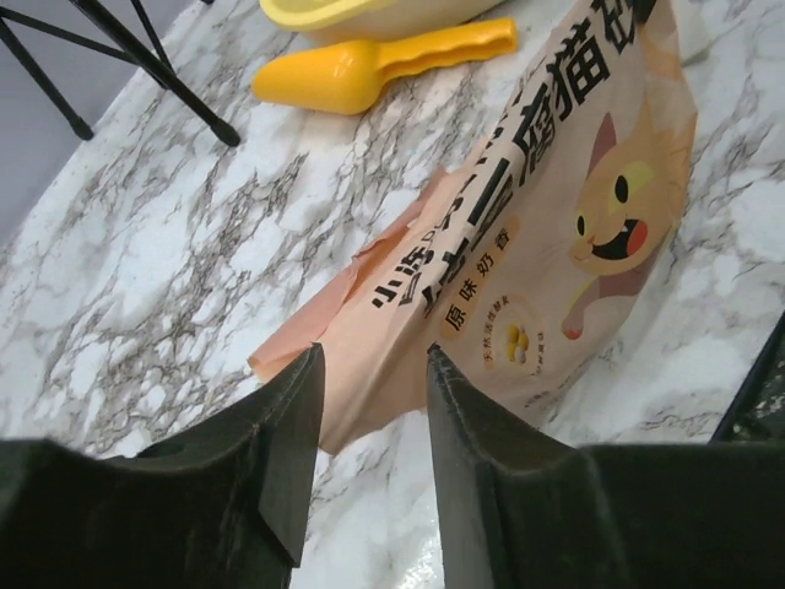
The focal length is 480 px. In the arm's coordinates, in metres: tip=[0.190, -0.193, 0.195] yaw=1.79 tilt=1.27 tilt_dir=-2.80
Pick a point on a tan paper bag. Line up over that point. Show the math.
Tan paper bag: at (551, 221)
Where the gripper would land: (381, 364)
Offset right in the image ≈ 0.055 m
Offset up in the image ≈ 0.064 m
Image right, in the arm's axes = (cos(yaw), sin(yaw)) = (cos(1.79), sin(1.79)) = (-0.217, 0.976)
Image up, in the arm's axes = (-sin(yaw), cos(yaw)) = (-0.976, -0.217)
Move = offset right × image right + offset up × image up = 0.055 × (-0.217, 0.976) + 0.064 × (-0.976, -0.217) = (-0.074, 0.040) m
Target = tip + move = (0.190, -0.193) + (-0.074, 0.040) = (0.116, -0.153) m
Distance to move = √((-0.074)² + 0.040²) = 0.084 m
Lined up before moving (within 0.02 m)? 0.084 ≥ 0.02, so no
